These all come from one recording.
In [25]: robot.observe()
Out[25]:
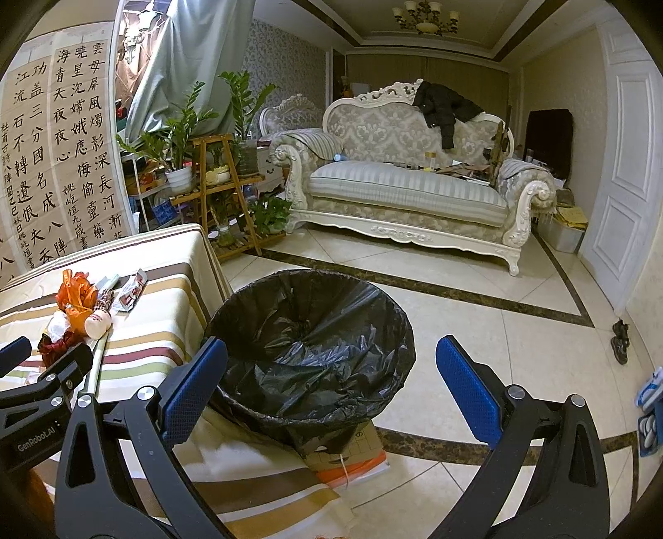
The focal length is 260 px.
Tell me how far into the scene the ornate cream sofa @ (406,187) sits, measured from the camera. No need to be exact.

around 137cm

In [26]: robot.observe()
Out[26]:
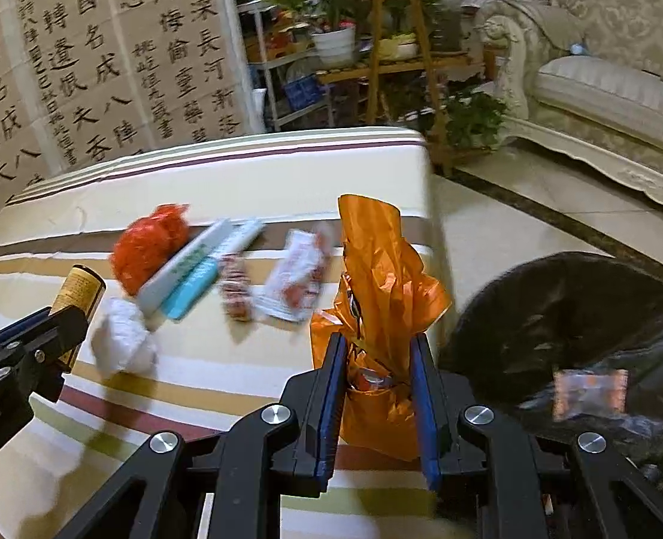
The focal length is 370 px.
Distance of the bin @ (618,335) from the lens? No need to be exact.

around 28cm

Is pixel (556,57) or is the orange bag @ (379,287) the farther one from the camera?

pixel (556,57)

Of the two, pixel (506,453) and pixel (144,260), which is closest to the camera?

pixel (506,453)

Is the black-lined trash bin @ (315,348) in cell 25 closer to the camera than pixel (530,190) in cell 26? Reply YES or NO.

YES

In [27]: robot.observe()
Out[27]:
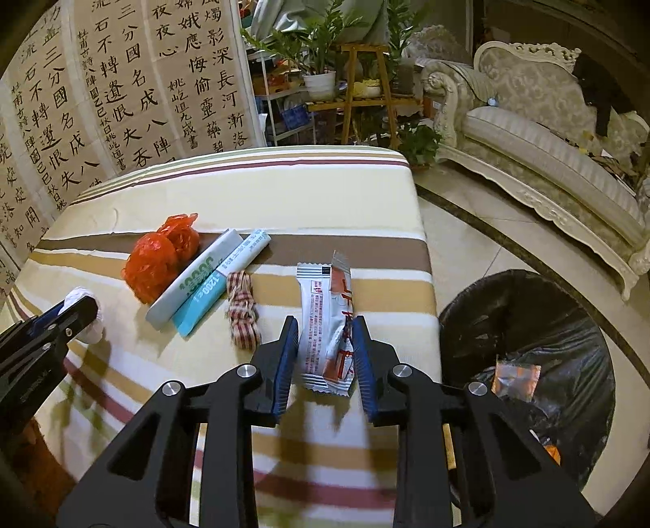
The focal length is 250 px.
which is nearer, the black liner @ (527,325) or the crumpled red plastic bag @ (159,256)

the crumpled red plastic bag

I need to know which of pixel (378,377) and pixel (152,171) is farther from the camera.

pixel (152,171)

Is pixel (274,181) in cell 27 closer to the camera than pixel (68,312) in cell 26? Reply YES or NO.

NO

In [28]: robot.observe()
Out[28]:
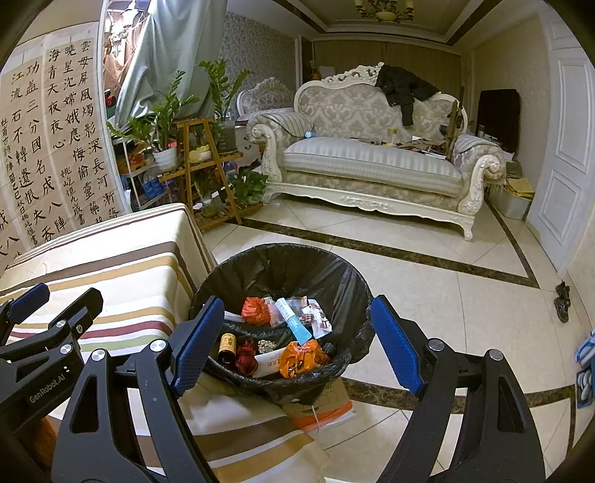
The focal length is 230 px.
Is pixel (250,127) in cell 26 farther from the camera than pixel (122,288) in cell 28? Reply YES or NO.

YES

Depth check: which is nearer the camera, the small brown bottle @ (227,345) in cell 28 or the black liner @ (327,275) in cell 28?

the small brown bottle

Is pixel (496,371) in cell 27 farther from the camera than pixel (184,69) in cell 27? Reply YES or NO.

NO

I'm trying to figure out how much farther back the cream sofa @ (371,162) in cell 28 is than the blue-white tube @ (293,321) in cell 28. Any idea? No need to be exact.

around 99cm

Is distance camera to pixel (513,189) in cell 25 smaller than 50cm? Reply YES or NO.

NO

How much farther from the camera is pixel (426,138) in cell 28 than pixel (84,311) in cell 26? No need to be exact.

141cm

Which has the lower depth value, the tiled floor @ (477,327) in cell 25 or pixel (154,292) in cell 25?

pixel (154,292) in cell 25

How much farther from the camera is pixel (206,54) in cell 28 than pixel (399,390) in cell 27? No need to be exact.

112cm

